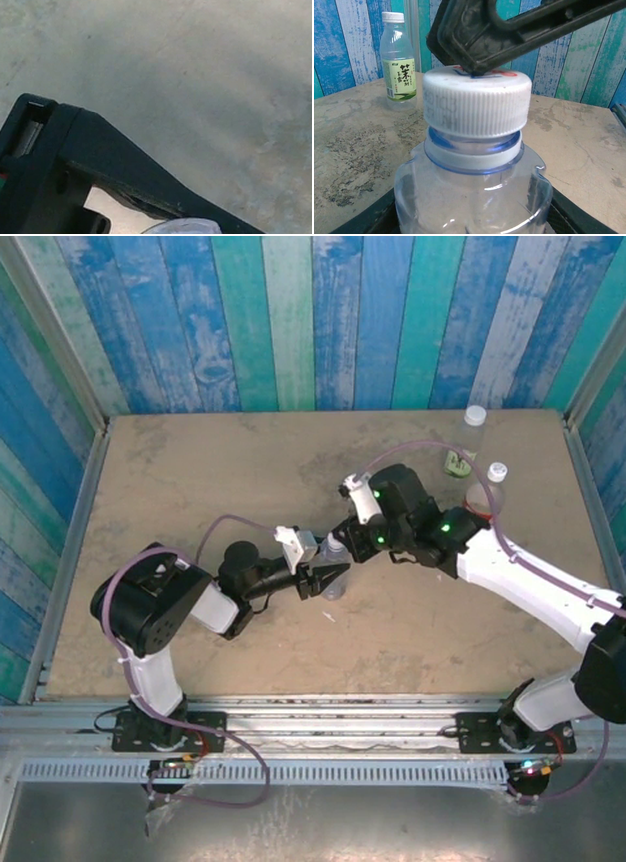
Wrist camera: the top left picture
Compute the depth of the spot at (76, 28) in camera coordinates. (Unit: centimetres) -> Its depth is about 38.4 centimetres.
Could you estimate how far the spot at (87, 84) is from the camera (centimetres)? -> Estimated at 35.9 centimetres.
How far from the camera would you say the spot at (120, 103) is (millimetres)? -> Depth: 342 millimetres.
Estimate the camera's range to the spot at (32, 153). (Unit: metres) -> Roughly 0.154 metres.
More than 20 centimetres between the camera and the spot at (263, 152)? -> Yes
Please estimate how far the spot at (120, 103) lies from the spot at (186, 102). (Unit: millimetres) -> roughly 53 millimetres
